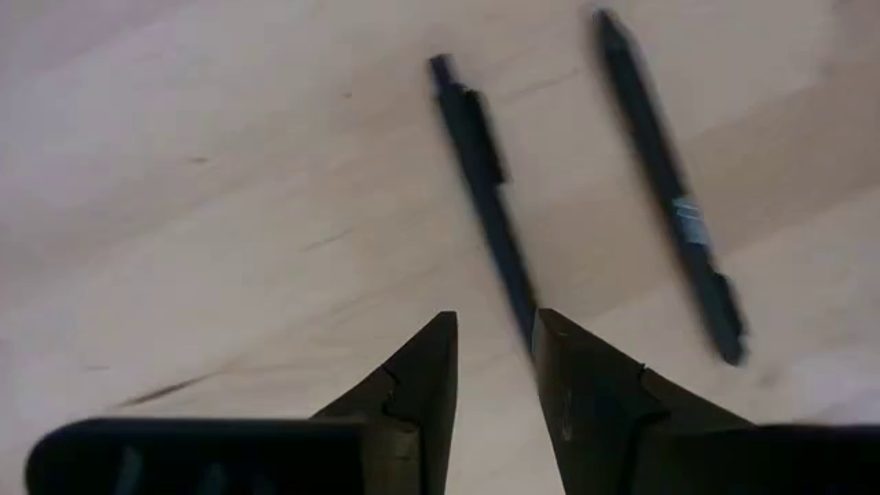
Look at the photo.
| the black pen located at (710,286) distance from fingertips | 9.9 centimeters |
